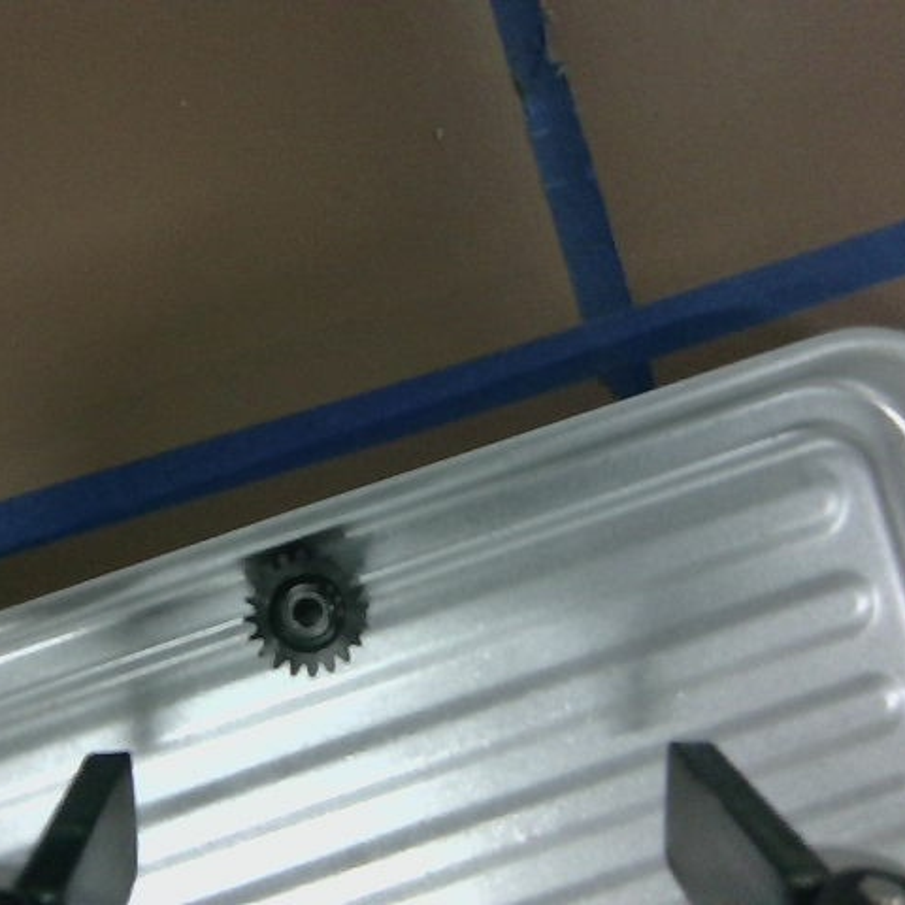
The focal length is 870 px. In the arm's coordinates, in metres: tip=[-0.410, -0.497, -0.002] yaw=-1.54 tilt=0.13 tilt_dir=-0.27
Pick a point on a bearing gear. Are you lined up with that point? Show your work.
Bearing gear: pixel (312, 608)
Going straight down, the gripper lands at: (394, 769)
Gap right in the image ≈ -0.015 m
Gap up in the image ≈ 0.030 m
Image right, in the arm's axes = (cos(yaw), sin(yaw)) = (cos(-1.54), sin(-1.54)) = (0.031, -1.000)
Image up, in the arm's axes = (-sin(yaw), cos(yaw)) = (1.000, 0.031)
Move = gap right × image right + gap up × image up = -0.015 × (0.031, -1.000) + 0.030 × (1.000, 0.031) = (0.030, 0.016) m
Goal = tip + move = (-0.410, -0.497) + (0.030, 0.016) = (-0.380, -0.481) m
Distance to move = √(0.030² + 0.016²) = 0.034 m
Lined up (within 0.02 m)? 0.034 ≥ 0.02, so no
